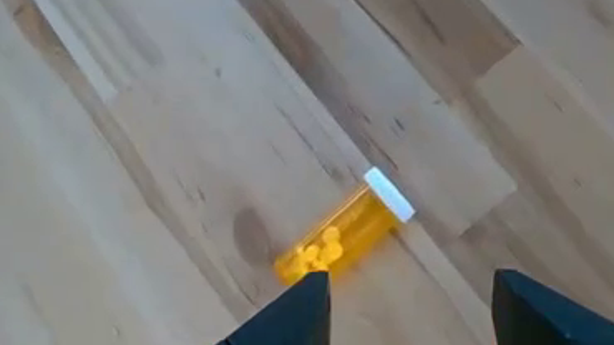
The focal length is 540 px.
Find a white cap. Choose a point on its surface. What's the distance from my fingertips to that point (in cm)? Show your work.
Where the fingertips would meet: pixel (422, 290), depth ~ 10.9 cm
White cap: pixel (389, 196), depth ~ 22.6 cm
Forward = object depth - fingertip depth = 22.6 - 10.9 = 11.7 cm
Right of the fingertips ~ -0.3 cm
Down from the fingertips ~ -1.9 cm
Distance = sqrt(forward**2 + right**2 + down**2) = sqrt(11.7**2 + (-0.3)**2 + (-1.9)**2) = 11.9 cm
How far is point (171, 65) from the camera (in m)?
0.274
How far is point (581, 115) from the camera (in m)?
0.234
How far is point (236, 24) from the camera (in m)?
0.270
